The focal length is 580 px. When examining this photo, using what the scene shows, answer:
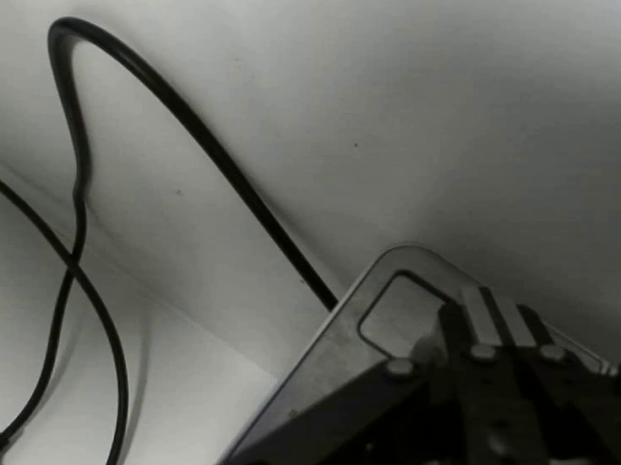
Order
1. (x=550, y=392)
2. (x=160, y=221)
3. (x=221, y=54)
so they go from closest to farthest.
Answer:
(x=550, y=392) < (x=221, y=54) < (x=160, y=221)

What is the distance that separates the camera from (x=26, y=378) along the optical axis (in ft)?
1.499

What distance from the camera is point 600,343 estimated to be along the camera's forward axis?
0.190 meters

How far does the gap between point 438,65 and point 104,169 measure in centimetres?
25.4

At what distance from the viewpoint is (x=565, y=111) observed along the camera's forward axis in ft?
0.453

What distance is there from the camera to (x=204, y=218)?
1.050ft

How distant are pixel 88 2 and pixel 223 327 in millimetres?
262

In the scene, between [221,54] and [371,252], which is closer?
[221,54]

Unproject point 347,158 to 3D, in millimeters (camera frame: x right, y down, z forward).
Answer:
(14, -26, 205)

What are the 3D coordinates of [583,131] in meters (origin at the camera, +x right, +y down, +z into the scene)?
(0.068, -0.025, 0.138)

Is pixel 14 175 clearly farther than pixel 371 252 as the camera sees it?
Yes

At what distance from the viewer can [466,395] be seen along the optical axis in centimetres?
10.3

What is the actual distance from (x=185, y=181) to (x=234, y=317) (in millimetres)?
140

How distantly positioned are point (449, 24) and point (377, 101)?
0.039m

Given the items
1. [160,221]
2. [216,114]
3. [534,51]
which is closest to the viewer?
[534,51]

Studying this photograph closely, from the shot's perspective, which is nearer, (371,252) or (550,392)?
(550,392)

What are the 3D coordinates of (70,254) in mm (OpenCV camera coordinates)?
(-178, 17, 455)

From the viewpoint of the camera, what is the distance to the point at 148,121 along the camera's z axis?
0.914ft

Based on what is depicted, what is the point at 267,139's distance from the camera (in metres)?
0.228

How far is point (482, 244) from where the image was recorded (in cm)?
19.2

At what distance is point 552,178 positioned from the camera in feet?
0.506

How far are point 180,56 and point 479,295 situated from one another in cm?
14.3

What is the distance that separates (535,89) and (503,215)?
48 millimetres
